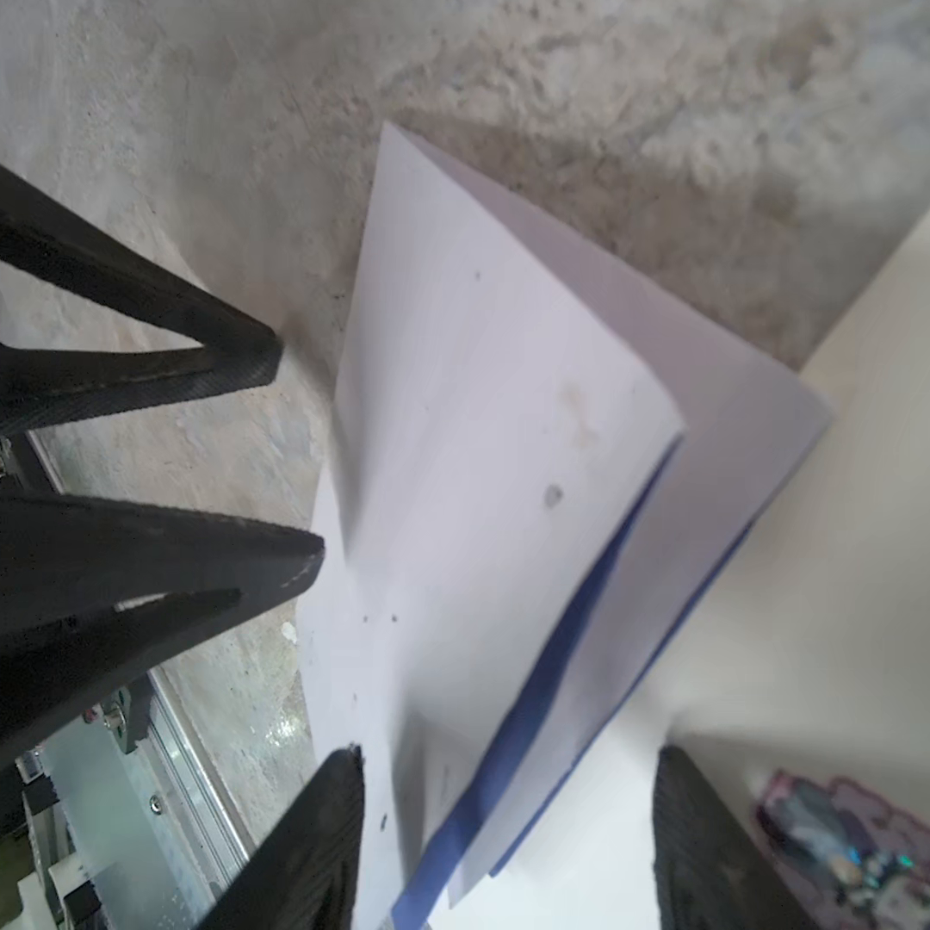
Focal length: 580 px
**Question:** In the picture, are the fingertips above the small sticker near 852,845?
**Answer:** Yes.

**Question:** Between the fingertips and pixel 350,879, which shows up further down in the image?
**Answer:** Pixel 350,879.

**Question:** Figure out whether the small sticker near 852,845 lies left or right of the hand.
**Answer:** Right.

